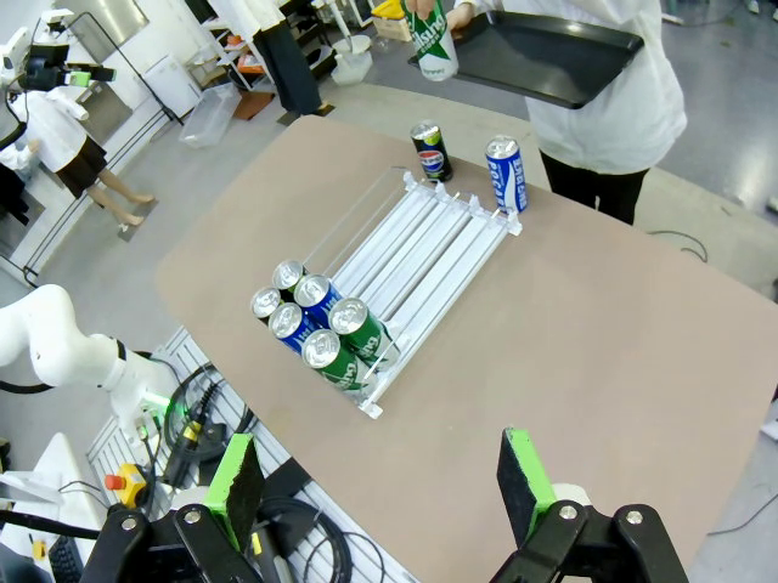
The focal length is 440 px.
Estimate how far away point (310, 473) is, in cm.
60.9
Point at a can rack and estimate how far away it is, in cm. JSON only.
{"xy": [411, 243], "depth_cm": 74.5}
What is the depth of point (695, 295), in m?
0.531
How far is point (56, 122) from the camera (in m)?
1.939
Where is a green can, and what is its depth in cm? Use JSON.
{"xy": [325, 355], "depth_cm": 52.6}
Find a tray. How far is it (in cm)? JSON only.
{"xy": [557, 61], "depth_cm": 66.3}
